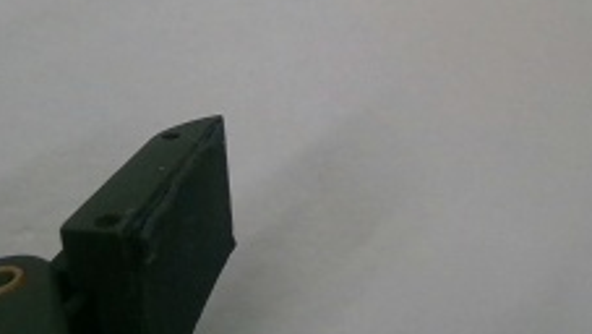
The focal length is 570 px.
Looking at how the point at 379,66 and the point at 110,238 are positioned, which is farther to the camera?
the point at 379,66

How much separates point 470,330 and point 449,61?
93 millimetres

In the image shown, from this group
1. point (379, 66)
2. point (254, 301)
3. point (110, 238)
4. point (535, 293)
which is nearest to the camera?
point (110, 238)

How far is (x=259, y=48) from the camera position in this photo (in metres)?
0.173

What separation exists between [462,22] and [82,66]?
0.132 meters

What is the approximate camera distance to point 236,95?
0.163 meters

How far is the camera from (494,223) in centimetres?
17.0

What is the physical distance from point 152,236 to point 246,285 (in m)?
0.074

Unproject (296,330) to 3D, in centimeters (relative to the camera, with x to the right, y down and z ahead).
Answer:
(0.1, 3.9, 13.9)

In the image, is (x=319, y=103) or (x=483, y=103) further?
(x=483, y=103)

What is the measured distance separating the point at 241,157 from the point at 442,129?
6.7 centimetres

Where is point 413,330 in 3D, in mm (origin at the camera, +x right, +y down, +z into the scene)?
(31, 43, 147)

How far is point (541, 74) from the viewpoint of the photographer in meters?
0.207

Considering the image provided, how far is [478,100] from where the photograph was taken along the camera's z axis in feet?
0.627

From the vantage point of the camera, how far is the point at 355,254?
15.2 centimetres

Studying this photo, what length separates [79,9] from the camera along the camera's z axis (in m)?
0.161

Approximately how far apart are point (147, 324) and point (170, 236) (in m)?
0.012

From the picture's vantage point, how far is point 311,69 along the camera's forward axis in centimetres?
17.5

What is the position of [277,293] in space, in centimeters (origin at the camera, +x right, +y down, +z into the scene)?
(-0.4, 3.1, 14.2)

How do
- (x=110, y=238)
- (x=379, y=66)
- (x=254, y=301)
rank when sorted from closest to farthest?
(x=110, y=238), (x=254, y=301), (x=379, y=66)

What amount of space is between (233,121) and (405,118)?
55mm

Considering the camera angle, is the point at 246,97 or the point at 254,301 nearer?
the point at 254,301

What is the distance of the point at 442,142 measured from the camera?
0.583 feet
